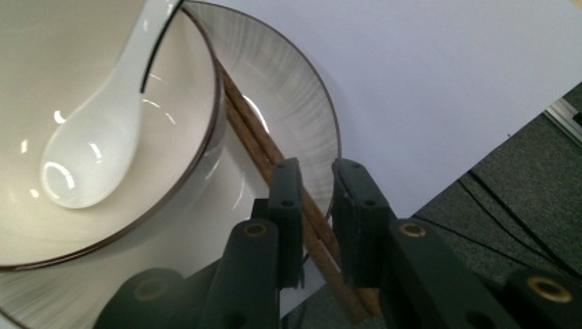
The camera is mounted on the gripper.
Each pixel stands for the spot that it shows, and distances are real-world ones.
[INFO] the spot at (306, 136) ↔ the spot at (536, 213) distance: 1.188 m
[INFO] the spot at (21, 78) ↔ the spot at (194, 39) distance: 0.081 m
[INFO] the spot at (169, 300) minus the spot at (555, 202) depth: -0.961 m
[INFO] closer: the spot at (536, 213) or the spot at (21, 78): The spot at (21, 78)
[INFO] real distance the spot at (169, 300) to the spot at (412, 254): 0.048 m
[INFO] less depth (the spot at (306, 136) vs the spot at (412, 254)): The spot at (412, 254)
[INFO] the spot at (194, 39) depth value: 0.118 m
